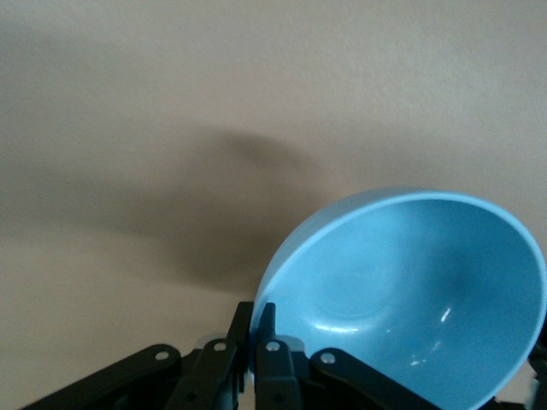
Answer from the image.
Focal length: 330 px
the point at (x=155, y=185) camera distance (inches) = 9.7
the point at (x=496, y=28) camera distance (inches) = 9.1
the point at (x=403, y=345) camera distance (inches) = 7.9
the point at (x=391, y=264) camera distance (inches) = 7.7
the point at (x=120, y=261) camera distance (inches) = 10.6
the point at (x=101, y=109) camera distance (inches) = 8.8
